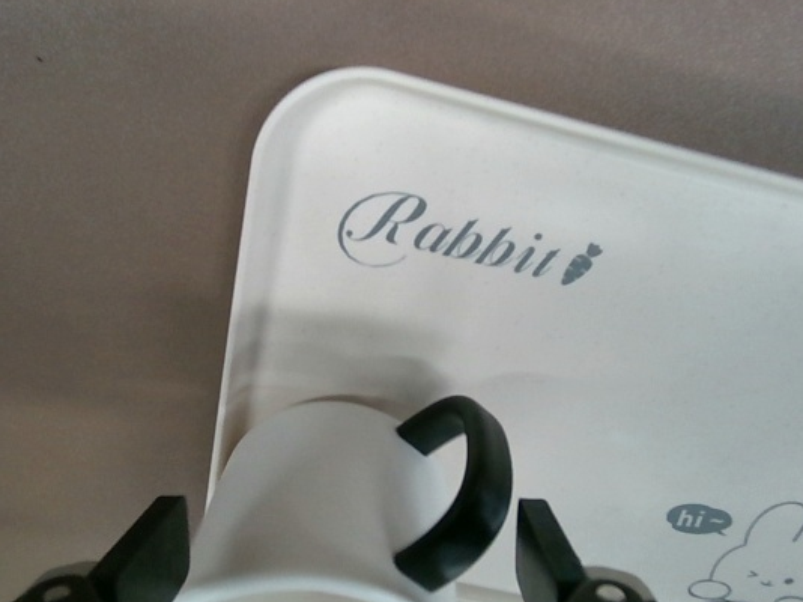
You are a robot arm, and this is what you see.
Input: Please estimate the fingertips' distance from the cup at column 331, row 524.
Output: 0.3in
